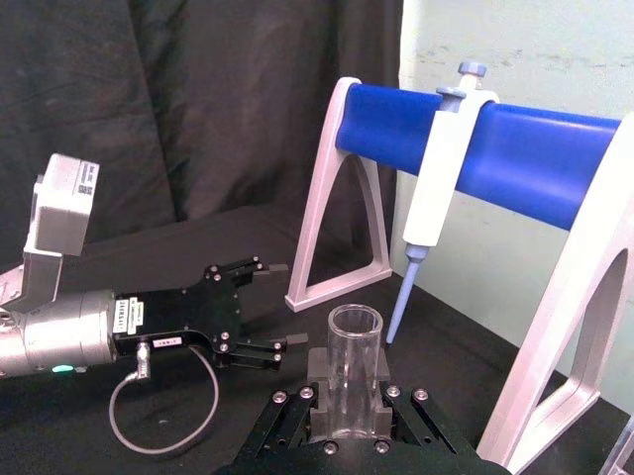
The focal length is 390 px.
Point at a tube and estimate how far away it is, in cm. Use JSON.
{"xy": [355, 326], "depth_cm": 14.6}
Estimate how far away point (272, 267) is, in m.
0.372
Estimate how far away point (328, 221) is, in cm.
91.6
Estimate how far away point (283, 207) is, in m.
0.789
